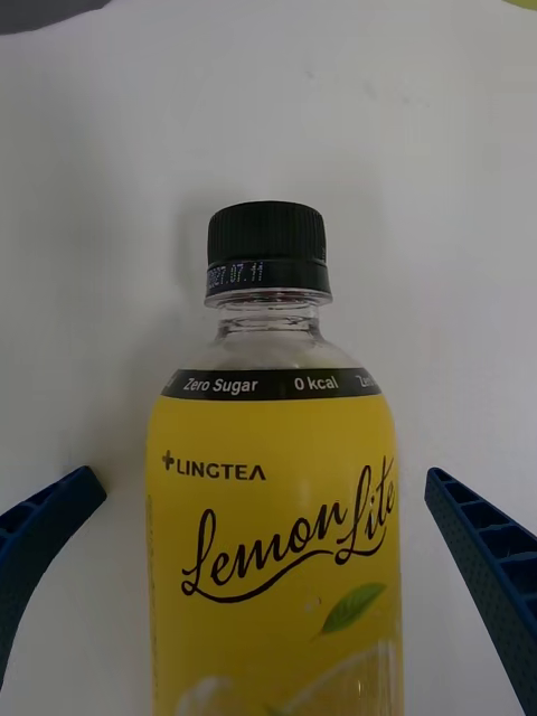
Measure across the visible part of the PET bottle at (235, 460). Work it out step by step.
Physical size: about 5.7 cm
Endpoints: (145, 462), (397, 457)
Size in the image = sqrt((397 - 145)^2 + (462 - 457)^2) = 252 px
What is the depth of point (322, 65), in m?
0.151
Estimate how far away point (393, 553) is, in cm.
9.6
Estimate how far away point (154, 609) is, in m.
0.097
